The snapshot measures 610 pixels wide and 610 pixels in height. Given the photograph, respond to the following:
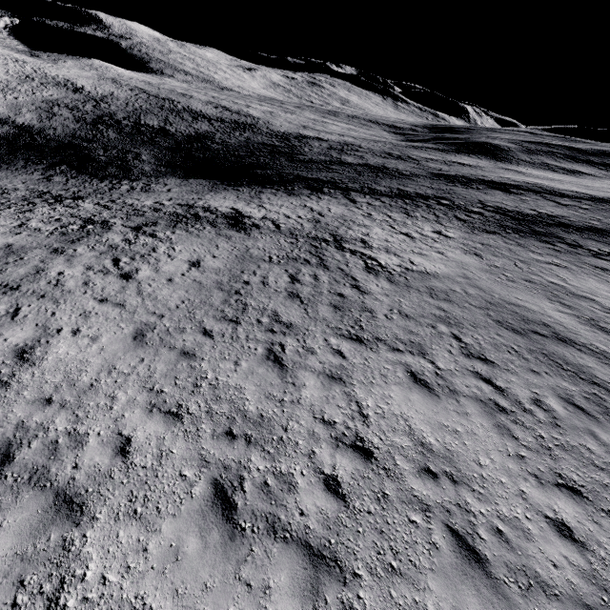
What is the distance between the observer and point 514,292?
1497 cm

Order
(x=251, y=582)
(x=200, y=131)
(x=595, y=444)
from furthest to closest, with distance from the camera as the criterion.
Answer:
(x=200, y=131), (x=595, y=444), (x=251, y=582)

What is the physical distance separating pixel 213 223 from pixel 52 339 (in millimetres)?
15290

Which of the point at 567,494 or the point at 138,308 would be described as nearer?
the point at 567,494

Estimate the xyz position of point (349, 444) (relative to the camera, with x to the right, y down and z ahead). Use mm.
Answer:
(944, 2974, 6496)

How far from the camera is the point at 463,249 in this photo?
20438 millimetres

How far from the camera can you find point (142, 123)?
6750cm

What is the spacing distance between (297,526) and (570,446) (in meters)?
6.60

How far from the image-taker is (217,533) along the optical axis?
15.8 feet

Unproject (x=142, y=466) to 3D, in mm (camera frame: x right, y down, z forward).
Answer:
(-2997, 2979, 5625)

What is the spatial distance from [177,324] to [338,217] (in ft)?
61.7

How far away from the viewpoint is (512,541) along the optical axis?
516 centimetres

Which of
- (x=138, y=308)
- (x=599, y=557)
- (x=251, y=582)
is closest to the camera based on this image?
(x=251, y=582)

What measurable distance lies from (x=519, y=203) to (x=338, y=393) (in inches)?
1420

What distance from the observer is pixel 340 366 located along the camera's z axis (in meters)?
8.78

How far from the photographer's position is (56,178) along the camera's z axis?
40344mm

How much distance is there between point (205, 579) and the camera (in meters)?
4.31

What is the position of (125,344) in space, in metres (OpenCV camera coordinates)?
(-5.15, 1.13, 8.75)

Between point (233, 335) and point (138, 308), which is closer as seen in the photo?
point (233, 335)

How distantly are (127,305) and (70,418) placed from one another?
5.14 metres

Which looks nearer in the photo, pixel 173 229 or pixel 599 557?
pixel 599 557

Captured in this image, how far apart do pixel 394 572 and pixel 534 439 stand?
4.82 metres

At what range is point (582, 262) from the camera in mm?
19953
